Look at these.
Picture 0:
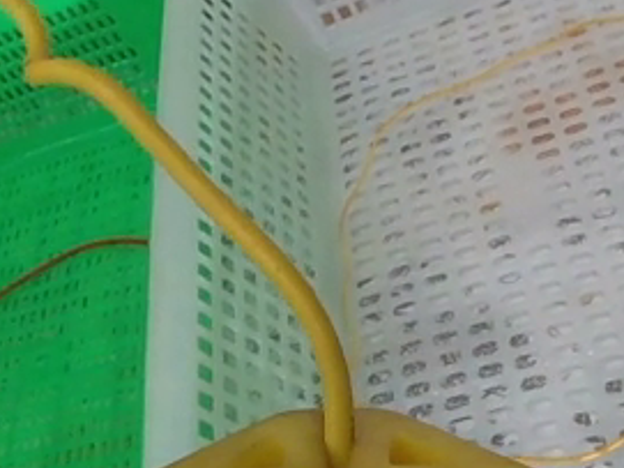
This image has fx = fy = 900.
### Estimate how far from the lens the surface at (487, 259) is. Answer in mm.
Roughly 403 millimeters.

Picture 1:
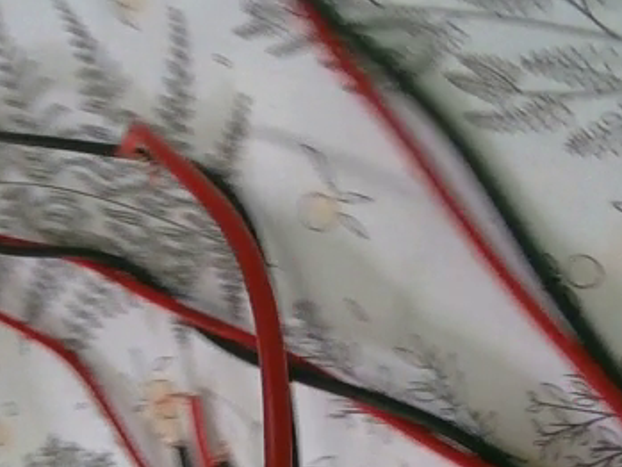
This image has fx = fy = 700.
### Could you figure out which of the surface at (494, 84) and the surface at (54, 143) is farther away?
The surface at (54, 143).

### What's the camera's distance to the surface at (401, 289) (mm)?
Roughly 136 millimeters.

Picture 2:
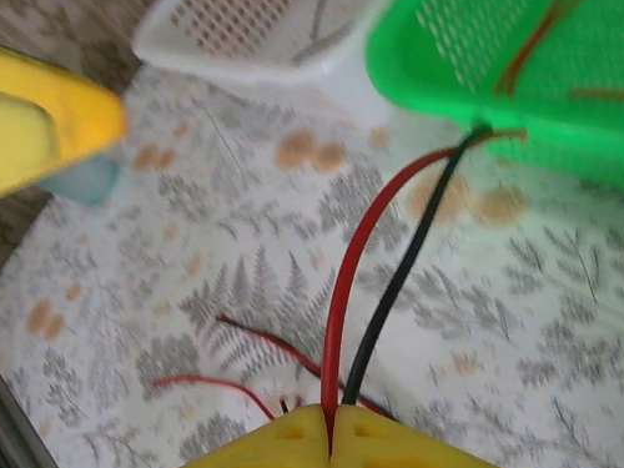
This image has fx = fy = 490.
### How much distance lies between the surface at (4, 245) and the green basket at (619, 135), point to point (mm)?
Roughly 739 millimeters.

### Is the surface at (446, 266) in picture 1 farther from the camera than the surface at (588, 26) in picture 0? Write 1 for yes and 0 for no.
0

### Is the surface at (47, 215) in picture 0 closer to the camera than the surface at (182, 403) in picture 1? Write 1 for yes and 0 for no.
0

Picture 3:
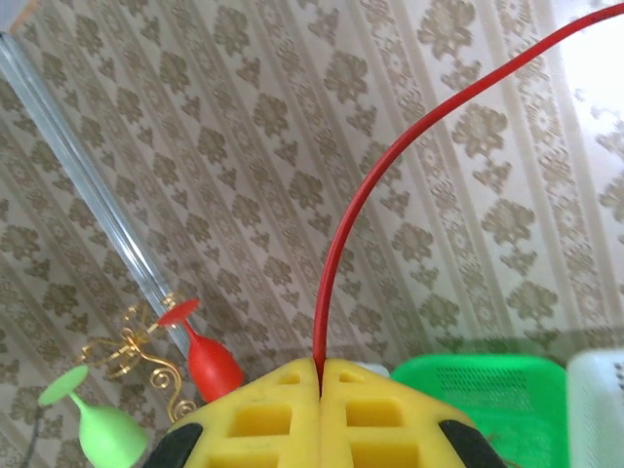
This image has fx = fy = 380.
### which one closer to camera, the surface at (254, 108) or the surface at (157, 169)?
The surface at (254, 108).

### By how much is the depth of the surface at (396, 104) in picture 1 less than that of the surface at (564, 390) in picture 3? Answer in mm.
362 millimeters.

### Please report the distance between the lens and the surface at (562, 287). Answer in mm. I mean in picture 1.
Roughly 120 millimeters.

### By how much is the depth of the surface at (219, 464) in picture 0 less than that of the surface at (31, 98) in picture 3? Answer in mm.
697 millimeters.

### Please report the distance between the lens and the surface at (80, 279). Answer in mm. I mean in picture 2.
Roughly 501 millimeters.

